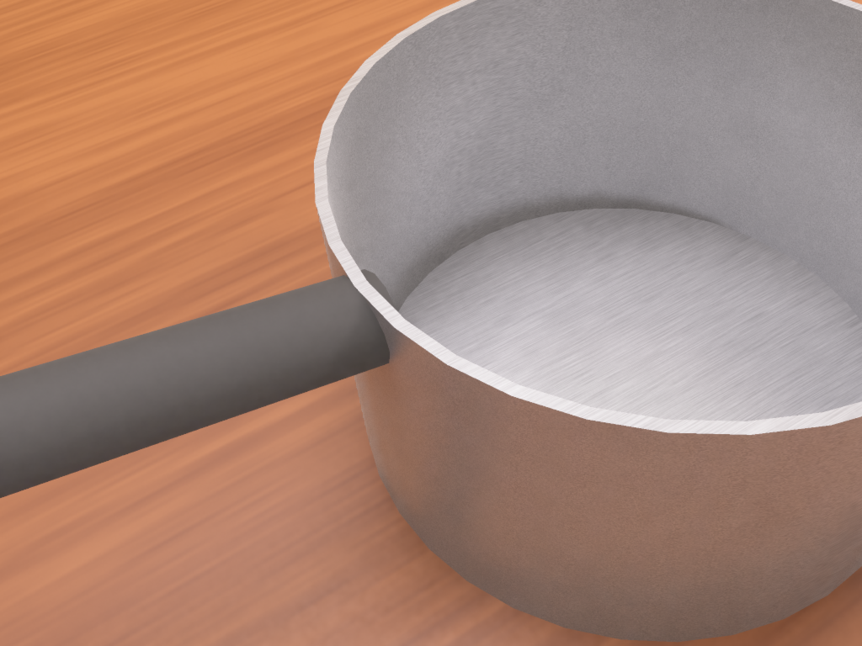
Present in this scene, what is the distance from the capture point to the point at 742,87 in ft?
1.00

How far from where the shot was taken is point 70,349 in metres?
0.33

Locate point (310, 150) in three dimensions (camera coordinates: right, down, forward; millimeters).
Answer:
(-49, -69, 393)

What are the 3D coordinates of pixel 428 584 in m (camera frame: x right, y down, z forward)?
(-0.001, 0.071, 0.264)

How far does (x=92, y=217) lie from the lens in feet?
1.22

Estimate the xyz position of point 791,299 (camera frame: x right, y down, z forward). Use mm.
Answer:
(118, -8, 320)

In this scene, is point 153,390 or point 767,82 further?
point 767,82

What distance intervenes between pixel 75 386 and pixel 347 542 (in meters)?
0.11

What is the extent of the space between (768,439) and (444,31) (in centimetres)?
15.8

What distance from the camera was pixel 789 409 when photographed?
291 mm

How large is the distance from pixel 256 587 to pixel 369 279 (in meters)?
0.10

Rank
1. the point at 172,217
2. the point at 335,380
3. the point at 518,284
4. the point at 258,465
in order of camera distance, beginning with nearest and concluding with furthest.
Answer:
the point at 335,380, the point at 258,465, the point at 518,284, the point at 172,217

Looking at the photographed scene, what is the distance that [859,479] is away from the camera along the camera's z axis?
0.20 m

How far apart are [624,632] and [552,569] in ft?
0.10

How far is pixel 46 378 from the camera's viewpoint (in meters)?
0.18

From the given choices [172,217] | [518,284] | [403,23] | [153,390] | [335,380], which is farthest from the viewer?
[403,23]

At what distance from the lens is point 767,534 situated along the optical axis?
209 millimetres

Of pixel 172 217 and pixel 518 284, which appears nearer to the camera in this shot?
pixel 518 284

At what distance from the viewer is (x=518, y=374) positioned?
305mm

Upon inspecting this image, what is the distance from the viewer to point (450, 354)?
0.636 ft

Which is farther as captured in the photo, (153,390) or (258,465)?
(258,465)

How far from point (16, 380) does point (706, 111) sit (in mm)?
230

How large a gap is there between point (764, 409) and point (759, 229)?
7.4 centimetres
